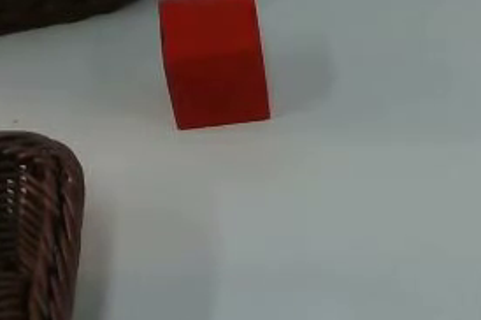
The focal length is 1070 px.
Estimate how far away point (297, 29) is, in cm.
60.5
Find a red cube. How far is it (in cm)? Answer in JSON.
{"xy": [215, 57], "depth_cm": 52.3}
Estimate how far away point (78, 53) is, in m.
0.60
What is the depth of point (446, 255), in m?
0.49
